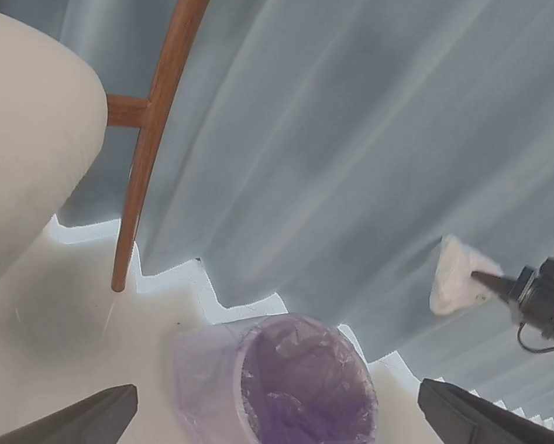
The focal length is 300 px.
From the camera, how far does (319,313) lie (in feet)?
2.33

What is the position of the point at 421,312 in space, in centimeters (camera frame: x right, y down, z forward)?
(33.8, 20.7, 64.9)

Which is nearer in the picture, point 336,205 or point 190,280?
point 336,205

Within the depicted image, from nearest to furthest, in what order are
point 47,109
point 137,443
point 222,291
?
point 47,109 → point 137,443 → point 222,291

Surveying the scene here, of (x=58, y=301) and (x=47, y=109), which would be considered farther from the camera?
(x=58, y=301)

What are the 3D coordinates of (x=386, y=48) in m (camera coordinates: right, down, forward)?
(0.133, -0.212, 0.331)

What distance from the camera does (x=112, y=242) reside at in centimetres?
61.9

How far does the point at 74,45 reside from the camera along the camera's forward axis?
334mm

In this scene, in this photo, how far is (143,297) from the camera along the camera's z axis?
0.57 meters

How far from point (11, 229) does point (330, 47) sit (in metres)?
0.40

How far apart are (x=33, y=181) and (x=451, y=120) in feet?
1.59

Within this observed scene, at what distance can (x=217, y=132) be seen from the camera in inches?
15.78

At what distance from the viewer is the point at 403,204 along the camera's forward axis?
49.8 cm

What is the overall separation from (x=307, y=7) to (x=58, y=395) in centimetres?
69.9

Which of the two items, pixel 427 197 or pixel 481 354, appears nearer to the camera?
pixel 427 197

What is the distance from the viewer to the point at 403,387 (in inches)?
31.73

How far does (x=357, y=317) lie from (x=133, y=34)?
68.6 cm

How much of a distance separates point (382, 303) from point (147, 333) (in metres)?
0.49

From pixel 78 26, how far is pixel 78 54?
0.04m

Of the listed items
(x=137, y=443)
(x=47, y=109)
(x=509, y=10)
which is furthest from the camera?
(x=137, y=443)

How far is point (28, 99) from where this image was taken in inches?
5.91

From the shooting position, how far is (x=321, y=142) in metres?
0.42

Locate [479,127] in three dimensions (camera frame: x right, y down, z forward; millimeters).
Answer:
(293, -140, 384)
